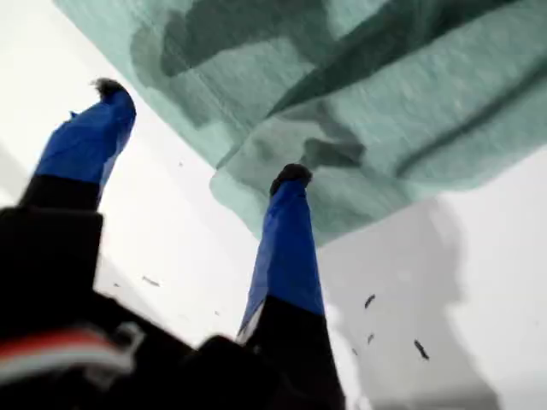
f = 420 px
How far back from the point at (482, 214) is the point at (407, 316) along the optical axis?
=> 50 millimetres
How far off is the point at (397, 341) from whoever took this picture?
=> 214 millimetres
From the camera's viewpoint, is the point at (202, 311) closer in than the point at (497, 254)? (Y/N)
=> N
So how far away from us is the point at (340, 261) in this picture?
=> 186 millimetres
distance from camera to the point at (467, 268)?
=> 164 millimetres
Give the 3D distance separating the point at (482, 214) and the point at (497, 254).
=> 19 millimetres
